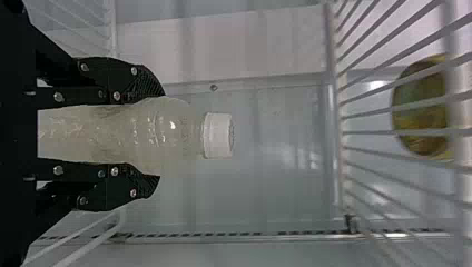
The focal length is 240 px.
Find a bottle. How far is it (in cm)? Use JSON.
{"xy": [151, 134], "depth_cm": 14.8}
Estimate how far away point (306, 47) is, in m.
0.29
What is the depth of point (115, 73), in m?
0.14
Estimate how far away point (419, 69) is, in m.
0.15
